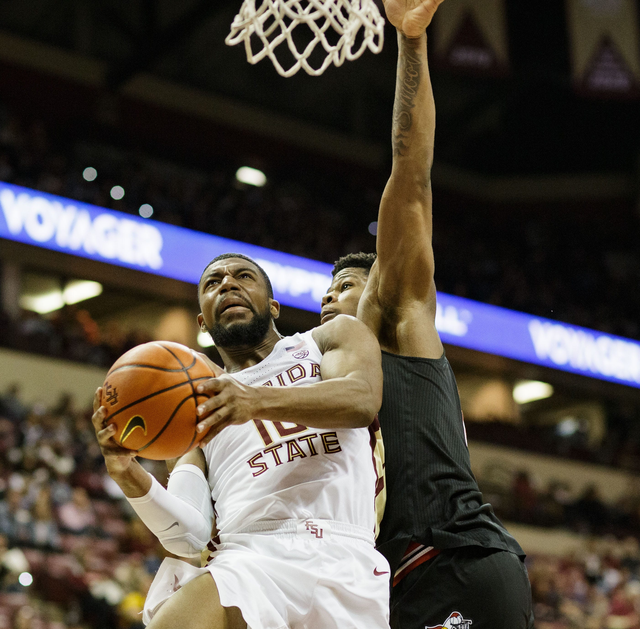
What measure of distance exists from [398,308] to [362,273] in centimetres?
51

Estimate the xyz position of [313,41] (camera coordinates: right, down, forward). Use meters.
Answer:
(-0.03, -1.15, 3.88)

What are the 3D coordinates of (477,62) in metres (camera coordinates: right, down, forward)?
(2.11, -3.38, 12.30)

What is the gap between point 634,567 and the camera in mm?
13484

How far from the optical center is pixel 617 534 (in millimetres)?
15547

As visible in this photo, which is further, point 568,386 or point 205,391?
point 568,386

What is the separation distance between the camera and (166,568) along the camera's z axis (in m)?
2.57

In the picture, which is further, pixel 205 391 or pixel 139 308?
pixel 139 308

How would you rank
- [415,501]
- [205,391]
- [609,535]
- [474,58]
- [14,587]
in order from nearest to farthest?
[205,391] < [415,501] < [14,587] < [474,58] < [609,535]

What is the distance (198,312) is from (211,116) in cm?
479

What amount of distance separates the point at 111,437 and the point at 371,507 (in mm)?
805

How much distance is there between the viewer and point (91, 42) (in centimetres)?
1888

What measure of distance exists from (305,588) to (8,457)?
7839mm

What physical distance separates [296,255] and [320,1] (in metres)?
11.2

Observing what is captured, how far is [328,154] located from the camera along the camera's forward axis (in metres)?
20.8

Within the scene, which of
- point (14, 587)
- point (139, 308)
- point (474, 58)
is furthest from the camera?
point (139, 308)

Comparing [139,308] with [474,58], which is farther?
[139,308]

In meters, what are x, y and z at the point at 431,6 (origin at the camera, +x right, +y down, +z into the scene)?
(0.36, -1.01, 3.00)

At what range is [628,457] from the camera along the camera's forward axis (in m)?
18.3

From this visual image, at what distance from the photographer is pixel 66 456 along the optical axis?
33.3 feet

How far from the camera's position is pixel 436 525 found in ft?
9.23

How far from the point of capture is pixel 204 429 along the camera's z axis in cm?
219

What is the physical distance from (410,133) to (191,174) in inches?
651
